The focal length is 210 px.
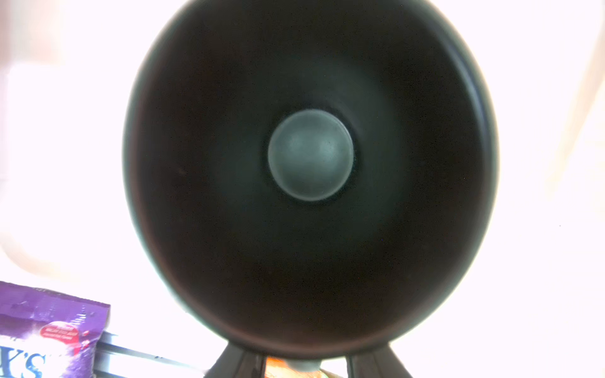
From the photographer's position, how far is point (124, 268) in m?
0.173

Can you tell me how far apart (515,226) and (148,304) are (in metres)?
0.293

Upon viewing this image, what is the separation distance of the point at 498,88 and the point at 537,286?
143 millimetres

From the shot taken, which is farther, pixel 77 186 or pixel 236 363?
pixel 77 186

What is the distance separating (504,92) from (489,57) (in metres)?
0.024

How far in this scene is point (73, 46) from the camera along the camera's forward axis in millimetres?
145

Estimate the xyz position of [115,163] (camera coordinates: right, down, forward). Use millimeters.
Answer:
(-140, -13, 158)

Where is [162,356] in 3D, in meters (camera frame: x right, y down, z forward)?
(-0.125, 0.144, 0.188)

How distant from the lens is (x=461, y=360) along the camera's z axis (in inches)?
6.82

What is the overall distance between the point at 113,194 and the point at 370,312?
0.636 feet

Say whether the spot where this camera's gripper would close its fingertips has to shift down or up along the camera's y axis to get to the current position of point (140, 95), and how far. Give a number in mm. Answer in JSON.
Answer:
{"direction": "up", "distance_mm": 74}

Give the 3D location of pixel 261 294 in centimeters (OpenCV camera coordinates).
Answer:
(-1.5, 3.7, 7.5)

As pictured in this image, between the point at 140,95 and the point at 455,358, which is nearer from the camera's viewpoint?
the point at 140,95

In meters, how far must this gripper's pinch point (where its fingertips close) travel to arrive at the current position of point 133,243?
0.154

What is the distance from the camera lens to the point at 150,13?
0.458 ft

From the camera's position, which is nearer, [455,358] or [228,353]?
[228,353]

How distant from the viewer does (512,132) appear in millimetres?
143

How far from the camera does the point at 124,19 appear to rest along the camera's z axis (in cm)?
14.1

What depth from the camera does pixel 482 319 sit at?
0.165 meters

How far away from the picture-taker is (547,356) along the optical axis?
0.171m

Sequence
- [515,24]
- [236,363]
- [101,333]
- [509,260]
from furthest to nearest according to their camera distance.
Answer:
1. [101,333]
2. [509,260]
3. [515,24]
4. [236,363]

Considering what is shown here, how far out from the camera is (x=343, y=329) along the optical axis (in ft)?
0.208

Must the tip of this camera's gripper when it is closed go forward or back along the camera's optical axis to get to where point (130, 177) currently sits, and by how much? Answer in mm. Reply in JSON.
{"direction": "back", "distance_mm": 35}

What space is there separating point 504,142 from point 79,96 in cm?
29.8

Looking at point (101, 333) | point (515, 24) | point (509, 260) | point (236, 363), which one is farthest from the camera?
point (101, 333)

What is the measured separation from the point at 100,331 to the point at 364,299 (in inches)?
9.10

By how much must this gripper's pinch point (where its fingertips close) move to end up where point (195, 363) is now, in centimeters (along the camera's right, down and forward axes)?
(-9.7, 9.8, 9.3)
